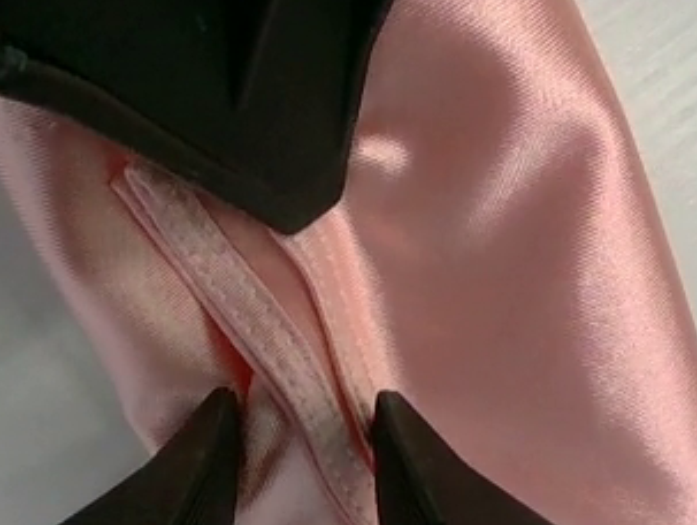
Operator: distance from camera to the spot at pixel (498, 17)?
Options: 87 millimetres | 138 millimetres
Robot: 138 millimetres
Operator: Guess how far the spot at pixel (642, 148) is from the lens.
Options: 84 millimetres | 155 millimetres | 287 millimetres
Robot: 155 millimetres
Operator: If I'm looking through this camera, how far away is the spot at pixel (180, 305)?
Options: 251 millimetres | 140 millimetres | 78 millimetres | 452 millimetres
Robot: 140 millimetres
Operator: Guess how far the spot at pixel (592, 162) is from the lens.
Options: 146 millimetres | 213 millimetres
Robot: 146 millimetres
